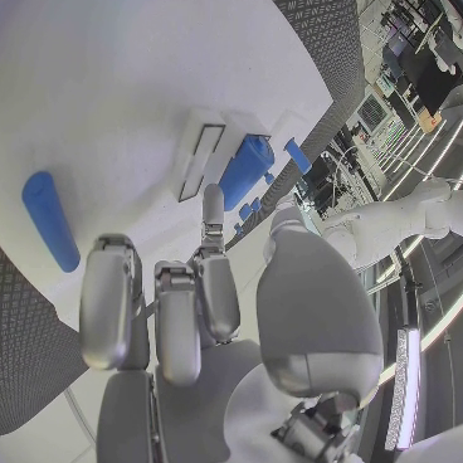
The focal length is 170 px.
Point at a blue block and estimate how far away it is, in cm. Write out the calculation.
Pixel: (245, 171)
Endpoints: (229, 163), (257, 181)
Size in the image = √((257 − 229)² + (181 − 163)²) = 33 px
Real size ≈ 2.5 cm
Distance from the camera = focal length × real size / size in the image = 170 × 2.5 / 33 = 12.9 cm
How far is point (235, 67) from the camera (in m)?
0.081
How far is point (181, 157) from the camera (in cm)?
10.2
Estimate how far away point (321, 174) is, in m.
1.537
